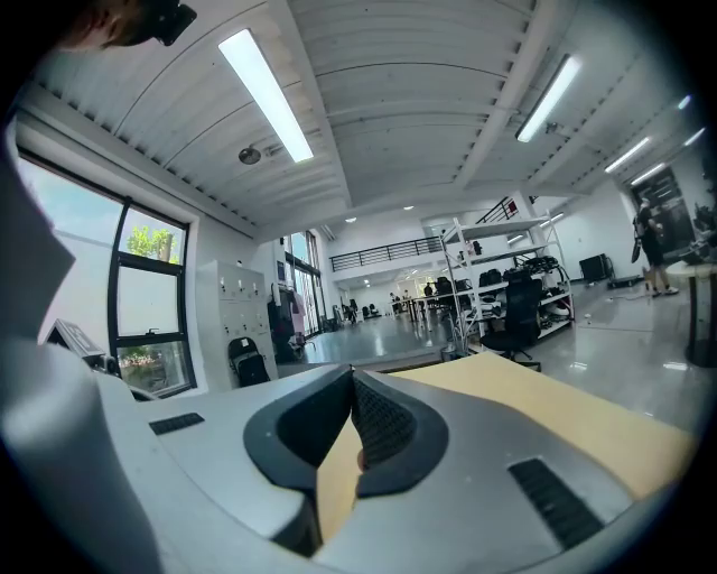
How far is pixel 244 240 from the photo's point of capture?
251.5cm

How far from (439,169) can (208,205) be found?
3249 mm

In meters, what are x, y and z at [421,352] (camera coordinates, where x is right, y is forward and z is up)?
(0.922, 2.223, -0.942)

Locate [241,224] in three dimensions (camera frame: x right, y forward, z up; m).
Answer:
(-1.888, 2.354, 1.009)

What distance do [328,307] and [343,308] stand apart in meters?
0.39

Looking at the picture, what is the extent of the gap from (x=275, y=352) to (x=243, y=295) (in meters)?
1.48

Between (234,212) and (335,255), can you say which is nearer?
(234,212)

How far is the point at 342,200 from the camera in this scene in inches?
95.70

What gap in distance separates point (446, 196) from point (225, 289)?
3320 mm

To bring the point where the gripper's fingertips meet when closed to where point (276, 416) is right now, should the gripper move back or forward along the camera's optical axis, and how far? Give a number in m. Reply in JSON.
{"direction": "back", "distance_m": 0.051}

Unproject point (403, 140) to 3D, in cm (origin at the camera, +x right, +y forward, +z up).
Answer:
(53.0, 152.2, 165.1)

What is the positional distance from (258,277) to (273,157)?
151.4cm

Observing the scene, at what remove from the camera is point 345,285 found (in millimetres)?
4468

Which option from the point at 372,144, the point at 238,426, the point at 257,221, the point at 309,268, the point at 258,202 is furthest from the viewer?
the point at 309,268

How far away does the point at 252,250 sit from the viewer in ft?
8.82

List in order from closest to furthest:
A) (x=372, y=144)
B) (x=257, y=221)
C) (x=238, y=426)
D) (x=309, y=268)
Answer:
(x=238, y=426), (x=372, y=144), (x=257, y=221), (x=309, y=268)

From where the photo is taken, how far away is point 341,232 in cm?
445.6

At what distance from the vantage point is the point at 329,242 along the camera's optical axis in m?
4.41

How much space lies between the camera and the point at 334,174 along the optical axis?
6.317 feet

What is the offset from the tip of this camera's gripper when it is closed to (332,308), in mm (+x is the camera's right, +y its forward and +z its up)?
(-627, 4136, -519)

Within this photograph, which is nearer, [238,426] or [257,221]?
[238,426]

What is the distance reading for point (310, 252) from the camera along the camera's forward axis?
172.58 inches

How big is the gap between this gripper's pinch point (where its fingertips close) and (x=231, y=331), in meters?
1.97

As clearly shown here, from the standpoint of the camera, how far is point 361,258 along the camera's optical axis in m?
4.33

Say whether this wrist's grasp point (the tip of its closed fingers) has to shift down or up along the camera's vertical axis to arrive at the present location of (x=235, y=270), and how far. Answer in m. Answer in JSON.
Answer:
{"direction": "up", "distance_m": 0.238}

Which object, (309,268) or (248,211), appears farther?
(309,268)

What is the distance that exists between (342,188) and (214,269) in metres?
1.80
